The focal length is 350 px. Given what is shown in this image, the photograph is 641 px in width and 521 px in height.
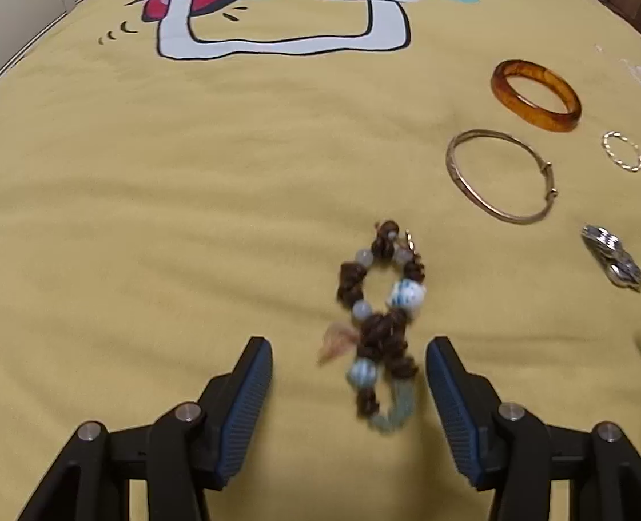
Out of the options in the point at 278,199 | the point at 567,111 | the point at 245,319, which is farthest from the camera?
the point at 567,111

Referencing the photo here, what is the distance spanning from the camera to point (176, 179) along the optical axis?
0.178 metres

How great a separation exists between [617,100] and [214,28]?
0.391m

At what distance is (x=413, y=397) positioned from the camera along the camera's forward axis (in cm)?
12.5

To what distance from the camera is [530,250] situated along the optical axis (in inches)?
5.97

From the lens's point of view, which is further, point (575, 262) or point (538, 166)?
point (538, 166)

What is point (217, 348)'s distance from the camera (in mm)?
136

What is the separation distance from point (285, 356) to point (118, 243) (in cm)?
10.5

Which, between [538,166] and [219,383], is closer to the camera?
[219,383]

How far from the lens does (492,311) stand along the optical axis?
0.456 feet

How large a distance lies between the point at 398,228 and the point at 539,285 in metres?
0.074

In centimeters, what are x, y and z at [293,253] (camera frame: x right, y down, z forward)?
(-1.2, -0.3, 15.5)

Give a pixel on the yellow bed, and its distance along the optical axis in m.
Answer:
[125, 209], 0.171 m

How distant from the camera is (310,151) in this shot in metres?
0.183

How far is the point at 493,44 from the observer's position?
0.242 m

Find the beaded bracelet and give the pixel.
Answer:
(381, 324)

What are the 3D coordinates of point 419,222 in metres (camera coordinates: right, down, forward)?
(0.046, -0.018, 0.160)

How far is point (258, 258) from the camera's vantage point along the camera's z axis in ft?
0.506

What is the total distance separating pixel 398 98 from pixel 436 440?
19.3cm
